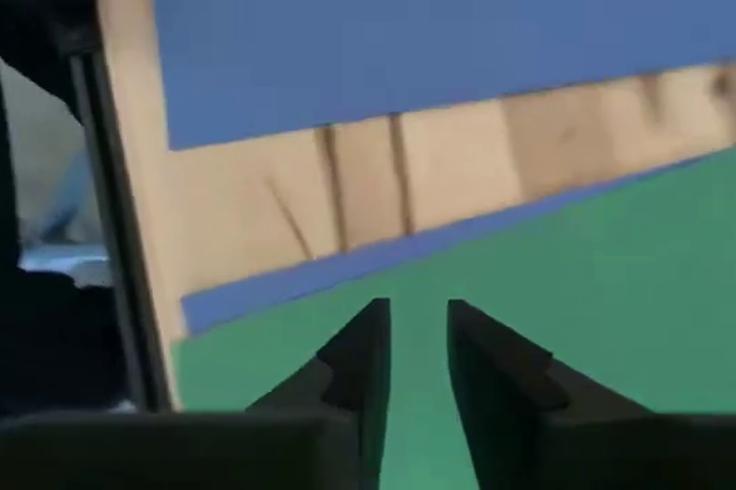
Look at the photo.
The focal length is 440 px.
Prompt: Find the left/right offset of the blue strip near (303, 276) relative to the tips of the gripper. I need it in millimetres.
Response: Left by 49 millimetres.

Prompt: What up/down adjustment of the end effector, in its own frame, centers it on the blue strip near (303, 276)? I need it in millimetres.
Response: Down by 32 millimetres.

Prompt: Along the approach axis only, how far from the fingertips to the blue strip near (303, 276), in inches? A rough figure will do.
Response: 4 inches.

